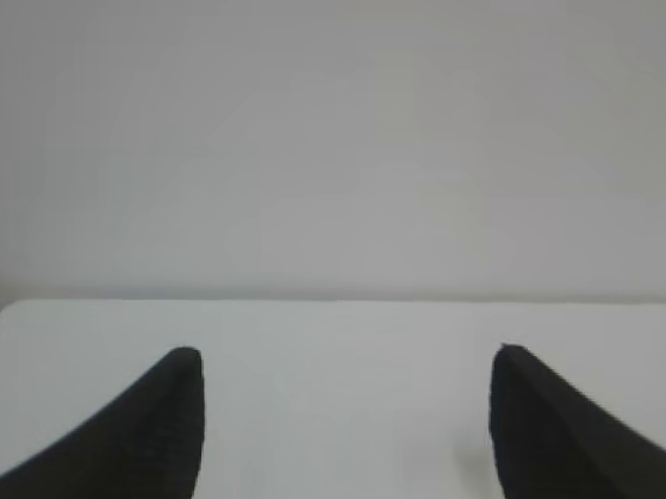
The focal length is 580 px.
- Which is farther from the spot the photo was taken from, the point at (222,494) or the point at (548,94)?
- It's the point at (548,94).
- Could you check which is nearer to the camera, the point at (441,490) or the point at (638,157)?
- It's the point at (441,490).
- Is the point at (168,160) less than 130 cm out from the lens? (Y/N)
- Y.
- Find the distance between the point at (0,356) and the camera. I need it in cm.
- Maybe 61.3 cm.
